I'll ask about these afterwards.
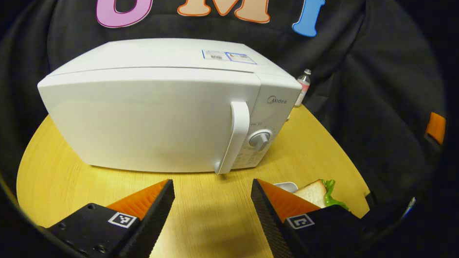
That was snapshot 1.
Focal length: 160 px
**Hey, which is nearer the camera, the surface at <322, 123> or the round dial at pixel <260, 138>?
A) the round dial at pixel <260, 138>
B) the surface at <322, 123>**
A

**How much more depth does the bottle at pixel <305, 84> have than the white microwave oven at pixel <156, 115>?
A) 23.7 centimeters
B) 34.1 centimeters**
B

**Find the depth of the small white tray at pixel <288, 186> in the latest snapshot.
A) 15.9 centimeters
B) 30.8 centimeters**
B

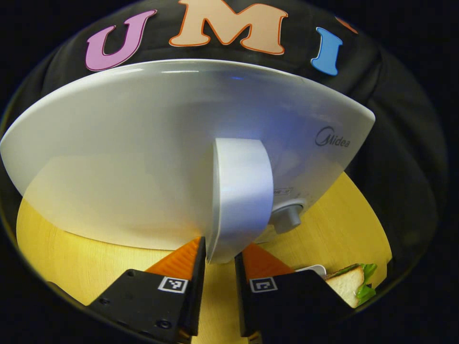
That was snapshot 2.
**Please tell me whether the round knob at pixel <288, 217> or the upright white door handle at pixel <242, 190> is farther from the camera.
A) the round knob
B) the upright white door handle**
A

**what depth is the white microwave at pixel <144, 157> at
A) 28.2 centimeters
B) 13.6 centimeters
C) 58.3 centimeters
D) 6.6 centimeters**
D

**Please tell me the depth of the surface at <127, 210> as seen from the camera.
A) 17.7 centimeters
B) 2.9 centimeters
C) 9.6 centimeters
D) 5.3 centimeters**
C

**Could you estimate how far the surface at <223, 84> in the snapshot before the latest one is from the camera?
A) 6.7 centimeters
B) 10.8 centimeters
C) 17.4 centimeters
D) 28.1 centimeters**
C

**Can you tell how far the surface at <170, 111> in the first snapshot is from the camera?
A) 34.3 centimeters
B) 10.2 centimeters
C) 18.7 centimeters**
C

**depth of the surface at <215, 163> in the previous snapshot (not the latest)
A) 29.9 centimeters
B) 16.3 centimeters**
A

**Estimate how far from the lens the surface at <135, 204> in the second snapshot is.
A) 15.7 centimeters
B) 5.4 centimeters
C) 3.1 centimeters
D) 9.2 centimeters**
D

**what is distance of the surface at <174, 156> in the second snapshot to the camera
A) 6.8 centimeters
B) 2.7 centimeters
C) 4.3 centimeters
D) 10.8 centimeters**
A

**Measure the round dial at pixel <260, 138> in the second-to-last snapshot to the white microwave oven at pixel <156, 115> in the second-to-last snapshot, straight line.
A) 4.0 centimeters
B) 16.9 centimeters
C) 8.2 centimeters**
B

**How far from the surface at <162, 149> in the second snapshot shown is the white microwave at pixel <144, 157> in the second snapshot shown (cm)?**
1.2 centimeters

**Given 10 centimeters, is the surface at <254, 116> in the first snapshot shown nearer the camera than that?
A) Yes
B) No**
B

